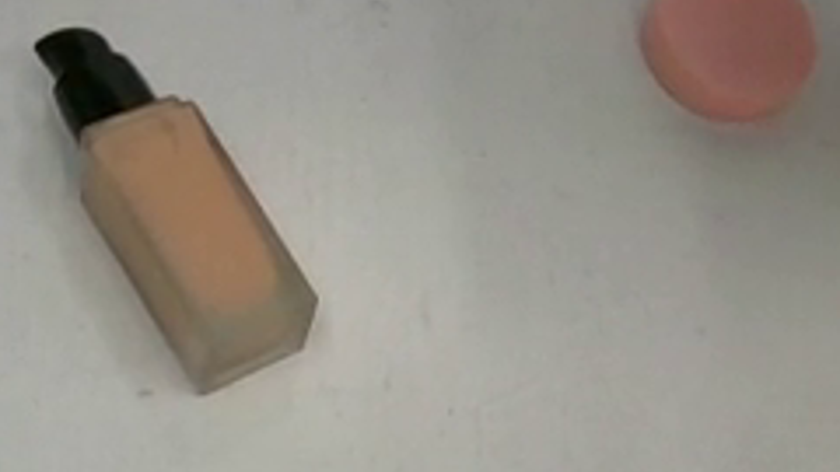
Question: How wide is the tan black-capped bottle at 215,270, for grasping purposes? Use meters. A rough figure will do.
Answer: 0.04 meters

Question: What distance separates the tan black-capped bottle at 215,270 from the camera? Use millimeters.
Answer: 337 millimeters

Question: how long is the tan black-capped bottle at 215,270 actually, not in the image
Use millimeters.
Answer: 103 millimeters

